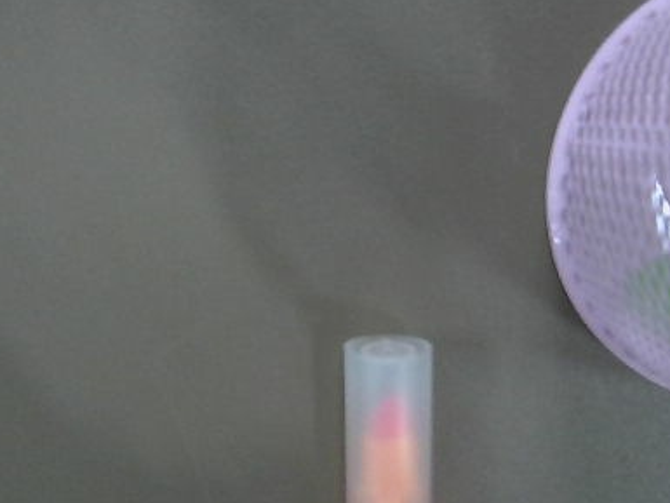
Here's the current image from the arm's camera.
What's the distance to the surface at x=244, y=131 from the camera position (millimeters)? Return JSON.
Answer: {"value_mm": 143}
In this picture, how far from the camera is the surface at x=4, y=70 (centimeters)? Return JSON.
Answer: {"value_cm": 13.7}
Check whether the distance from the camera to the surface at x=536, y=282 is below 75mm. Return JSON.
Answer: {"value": false}
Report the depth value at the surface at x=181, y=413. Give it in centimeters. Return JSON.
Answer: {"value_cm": 15.1}
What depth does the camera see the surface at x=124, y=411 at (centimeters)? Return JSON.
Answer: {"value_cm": 15.0}
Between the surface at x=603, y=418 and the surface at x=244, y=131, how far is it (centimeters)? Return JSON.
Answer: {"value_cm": 8.8}
